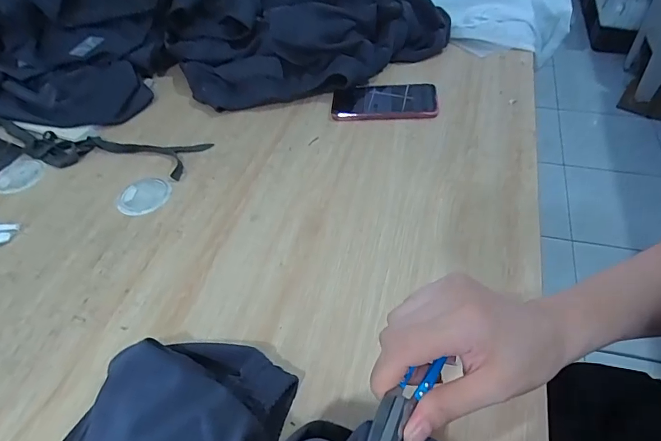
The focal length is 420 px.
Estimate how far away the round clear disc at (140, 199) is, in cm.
54.9
